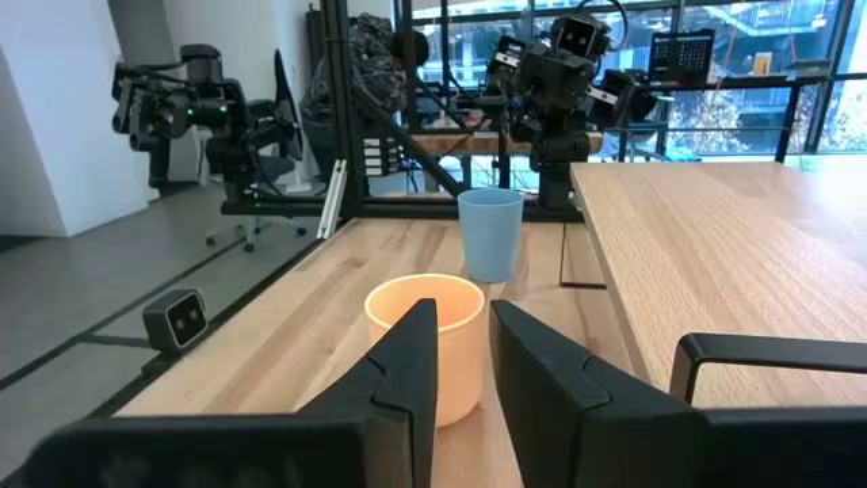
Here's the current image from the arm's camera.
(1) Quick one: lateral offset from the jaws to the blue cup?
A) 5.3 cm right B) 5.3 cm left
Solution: A) 5.3 cm right
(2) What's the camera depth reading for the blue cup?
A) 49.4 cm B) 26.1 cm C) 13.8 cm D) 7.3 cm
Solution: A) 49.4 cm
